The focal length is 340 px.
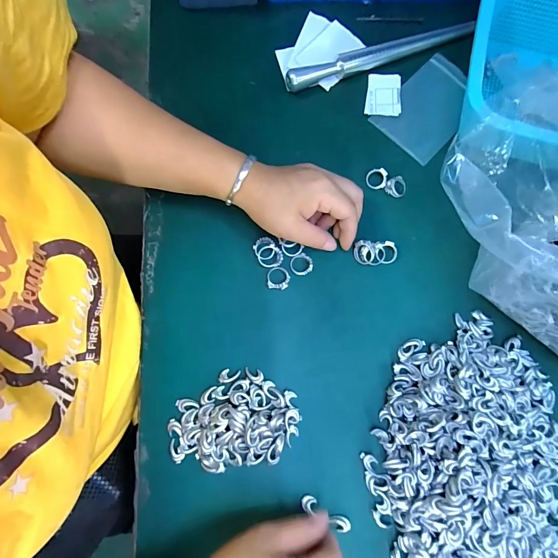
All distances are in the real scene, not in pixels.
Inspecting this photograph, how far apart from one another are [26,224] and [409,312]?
1.030 ft

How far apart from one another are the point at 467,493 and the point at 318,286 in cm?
21.1

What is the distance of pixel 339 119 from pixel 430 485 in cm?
37.4

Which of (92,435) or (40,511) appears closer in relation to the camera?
(40,511)

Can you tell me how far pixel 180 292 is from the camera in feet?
1.091

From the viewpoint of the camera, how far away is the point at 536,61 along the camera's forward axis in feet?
1.226

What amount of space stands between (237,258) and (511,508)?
12.59 inches

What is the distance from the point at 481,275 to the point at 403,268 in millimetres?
68

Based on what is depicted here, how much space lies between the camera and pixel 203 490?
11.53 inches

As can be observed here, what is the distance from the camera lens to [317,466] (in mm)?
305

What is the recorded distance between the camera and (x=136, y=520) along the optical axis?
0.938ft

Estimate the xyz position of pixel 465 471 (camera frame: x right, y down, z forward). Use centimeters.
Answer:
(15.1, 15.6, 27.4)

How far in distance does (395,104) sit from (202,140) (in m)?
0.222

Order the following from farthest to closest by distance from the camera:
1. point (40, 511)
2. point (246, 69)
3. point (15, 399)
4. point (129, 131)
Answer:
point (246, 69) > point (129, 131) > point (40, 511) > point (15, 399)

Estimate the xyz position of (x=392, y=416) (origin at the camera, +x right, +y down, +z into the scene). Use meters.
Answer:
(0.104, 0.125, 0.307)

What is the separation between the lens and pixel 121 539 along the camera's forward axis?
0.406 meters

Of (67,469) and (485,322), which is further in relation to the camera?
(485,322)

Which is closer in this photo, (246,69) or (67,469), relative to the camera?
(67,469)

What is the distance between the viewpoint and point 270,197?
0.970ft

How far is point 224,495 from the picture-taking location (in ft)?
0.960

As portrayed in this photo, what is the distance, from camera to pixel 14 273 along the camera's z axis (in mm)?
179

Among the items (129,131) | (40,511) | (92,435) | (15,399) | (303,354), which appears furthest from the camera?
(303,354)

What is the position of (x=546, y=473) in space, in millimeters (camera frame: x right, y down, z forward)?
(236, 172, 299)
